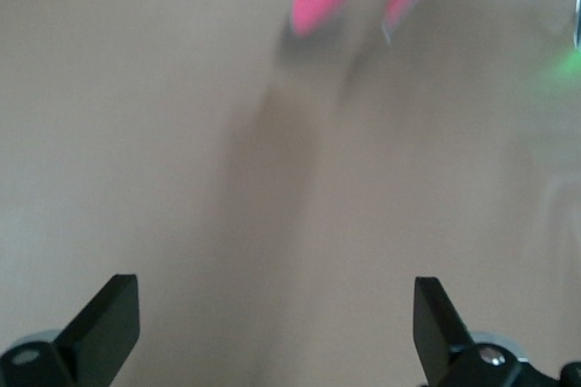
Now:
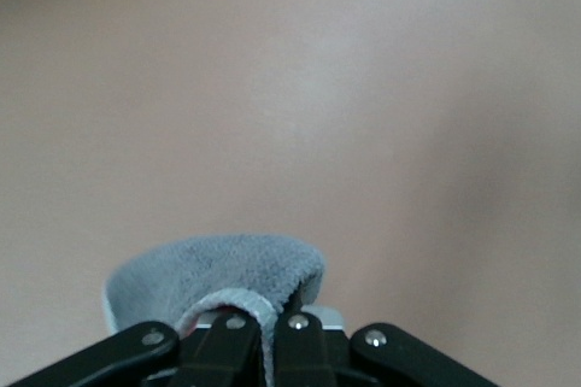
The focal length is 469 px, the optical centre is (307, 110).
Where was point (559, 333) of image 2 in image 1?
[485, 124]
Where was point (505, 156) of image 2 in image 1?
[452, 11]
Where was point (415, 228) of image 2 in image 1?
[399, 60]
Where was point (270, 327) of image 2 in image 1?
on the gripper
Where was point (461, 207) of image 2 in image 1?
[426, 46]
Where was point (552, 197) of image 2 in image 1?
[481, 40]
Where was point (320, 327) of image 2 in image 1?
on the gripper
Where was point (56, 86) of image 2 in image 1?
out of view
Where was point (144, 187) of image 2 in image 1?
[219, 29]
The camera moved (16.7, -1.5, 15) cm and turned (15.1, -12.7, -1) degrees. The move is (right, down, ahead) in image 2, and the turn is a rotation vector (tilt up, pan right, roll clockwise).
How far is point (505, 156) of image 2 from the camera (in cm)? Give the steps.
In image 1: (452, 11)
Lens distortion: small
Corrected for the turn = (452, 11) rotated by (-15.1, 12.7, 1) degrees = (573, 137)
Disparity in x = 573 - 505 = 68 px
Pixels from centre = 573 - 307 = 266 px
Depth = (focal length * move right - pixels from centre * move ahead) / disparity = (469 * 16.7 - 266 * 15) / 68 = (7832.3 - 3990) / 68 = 3842.3 / 68 = 56.5 cm
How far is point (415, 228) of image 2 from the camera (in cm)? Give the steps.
In image 1: (399, 60)
Lens distortion: small
Corrected for the turn = (399, 60) rotated by (-15.1, 12.7, 1) degrees = (515, 189)
Disparity in x = 515 - 415 = 100 px
Pixels from centre = 515 - 307 = 208 px
Depth = (focal length * move right - pixels from centre * move ahead) / disparity = (469 * 16.7 - 208 * 15) / 100 = (7832.3 - 3120) / 100 = 4712.3 / 100 = 47.1 cm
